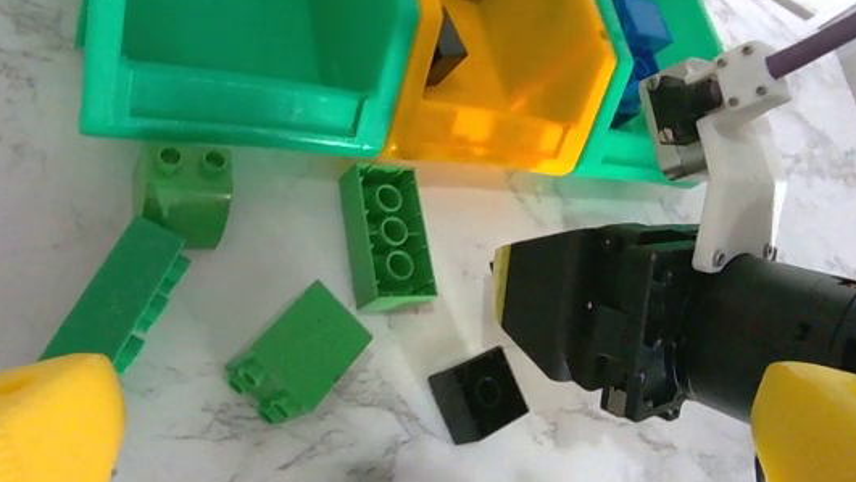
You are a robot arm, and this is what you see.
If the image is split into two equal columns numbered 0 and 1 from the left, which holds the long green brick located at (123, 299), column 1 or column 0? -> column 0
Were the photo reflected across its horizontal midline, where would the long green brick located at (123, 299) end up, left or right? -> left
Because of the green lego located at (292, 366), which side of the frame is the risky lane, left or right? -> left
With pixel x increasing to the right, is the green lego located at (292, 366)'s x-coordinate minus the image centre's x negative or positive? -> negative
